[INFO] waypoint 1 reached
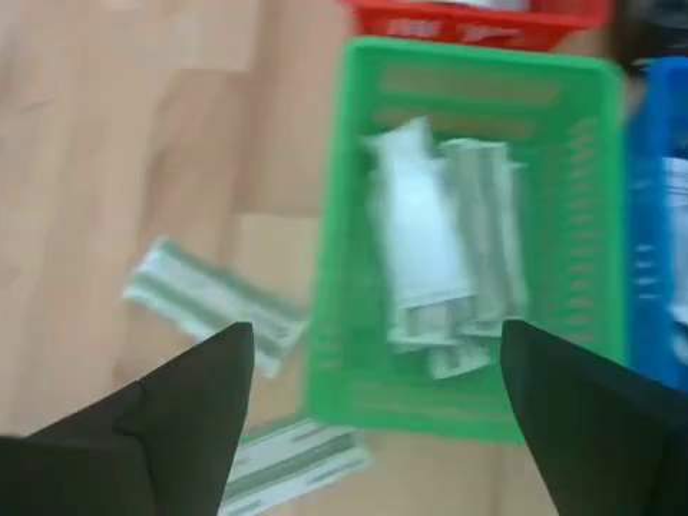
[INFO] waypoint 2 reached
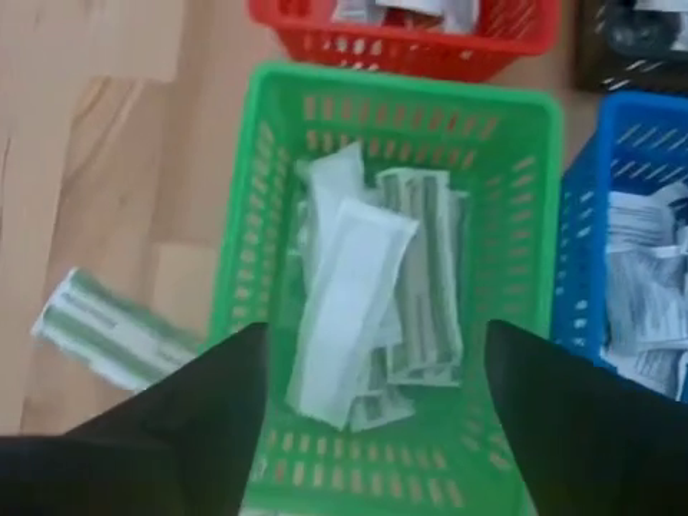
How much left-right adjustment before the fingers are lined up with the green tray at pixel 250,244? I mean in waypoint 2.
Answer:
left: 45 mm
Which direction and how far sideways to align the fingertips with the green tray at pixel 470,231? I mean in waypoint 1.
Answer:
right: 50 mm
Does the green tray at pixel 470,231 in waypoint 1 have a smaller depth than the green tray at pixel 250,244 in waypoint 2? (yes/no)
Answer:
no
